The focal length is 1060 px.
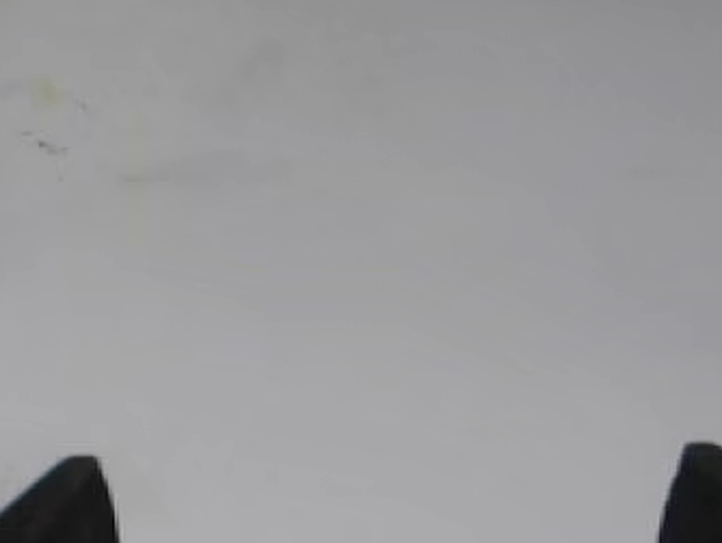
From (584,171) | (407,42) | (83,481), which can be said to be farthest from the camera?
(407,42)

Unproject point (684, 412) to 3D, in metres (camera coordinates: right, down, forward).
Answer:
(0.116, 0.051, 0.376)

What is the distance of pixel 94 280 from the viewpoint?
1.309 feet

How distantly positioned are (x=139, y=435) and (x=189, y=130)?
14.8 cm

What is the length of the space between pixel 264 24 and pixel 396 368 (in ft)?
0.655

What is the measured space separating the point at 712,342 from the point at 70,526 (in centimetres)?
33.5

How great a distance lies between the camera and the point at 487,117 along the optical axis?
47.0cm

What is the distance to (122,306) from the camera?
392 millimetres

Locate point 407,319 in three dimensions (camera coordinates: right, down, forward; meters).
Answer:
(0.017, 0.018, 0.396)

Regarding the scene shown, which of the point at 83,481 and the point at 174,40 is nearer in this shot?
the point at 83,481

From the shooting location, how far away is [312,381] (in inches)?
14.80

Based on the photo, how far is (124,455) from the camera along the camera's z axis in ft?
1.157

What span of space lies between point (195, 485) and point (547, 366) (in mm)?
133

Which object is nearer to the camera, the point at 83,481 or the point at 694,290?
the point at 83,481

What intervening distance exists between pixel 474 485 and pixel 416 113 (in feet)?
0.605

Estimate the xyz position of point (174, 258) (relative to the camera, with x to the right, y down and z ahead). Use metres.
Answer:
(-0.071, -0.005, 0.408)

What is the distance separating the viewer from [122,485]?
1.134 feet

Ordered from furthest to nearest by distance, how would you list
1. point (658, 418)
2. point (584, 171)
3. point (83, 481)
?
point (584, 171), point (658, 418), point (83, 481)

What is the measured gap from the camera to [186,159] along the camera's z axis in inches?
17.41

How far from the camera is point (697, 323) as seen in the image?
0.402 m

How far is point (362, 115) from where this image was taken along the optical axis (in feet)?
1.530

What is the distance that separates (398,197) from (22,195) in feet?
0.485

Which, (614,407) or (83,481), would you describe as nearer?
(83,481)
